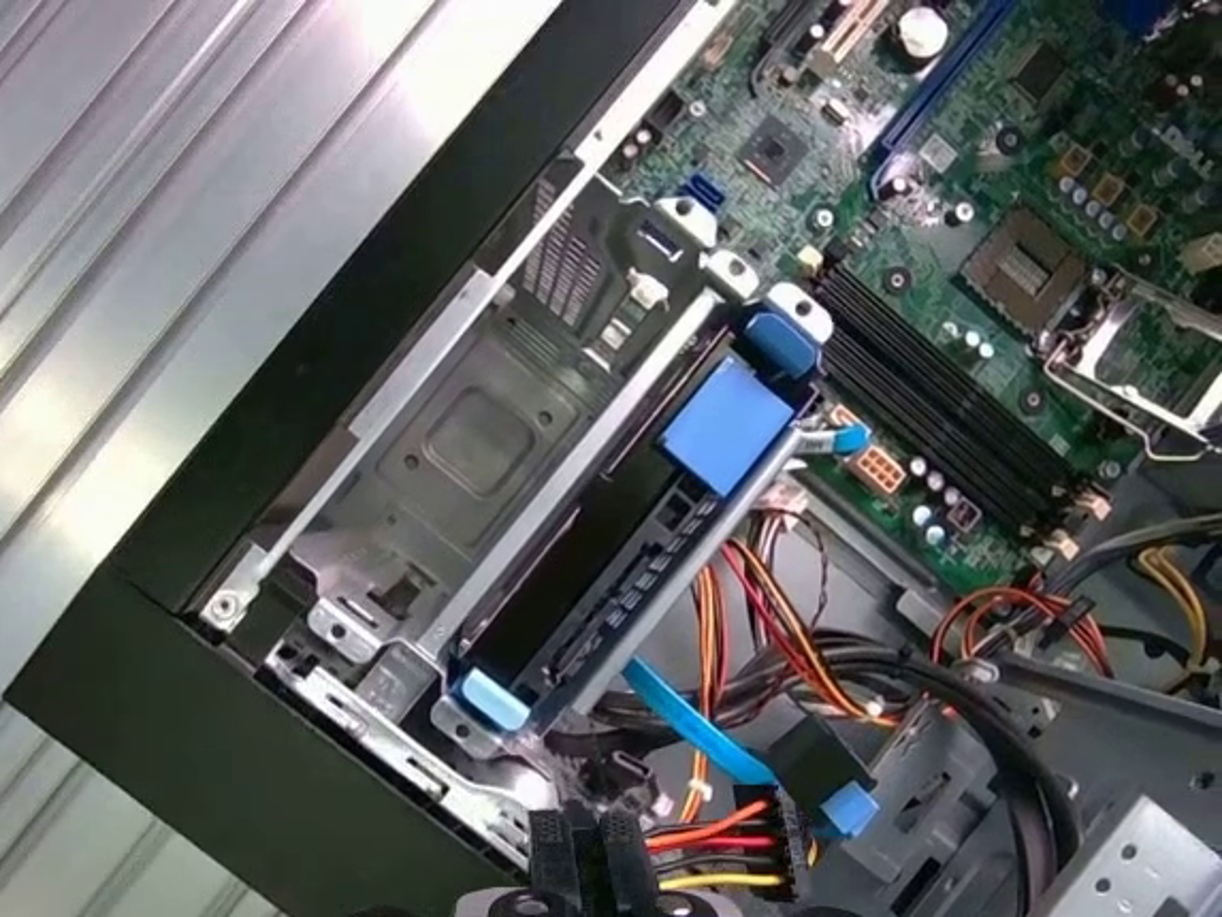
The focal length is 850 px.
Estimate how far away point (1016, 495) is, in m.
0.338
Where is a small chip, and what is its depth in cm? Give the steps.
Position in the image: (1035, 79)
Edges: (1024, 94), (1056, 51)
Span in pixels = √((1056 - 1024)² + (94 - 51)²) = 54 px
True span ≈ 2.2 cm
Distance = focal length × true span / span in pixels = 850 × 2.2 / 54 = 34.6 cm
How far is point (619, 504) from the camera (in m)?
0.198
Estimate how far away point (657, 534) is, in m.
0.198
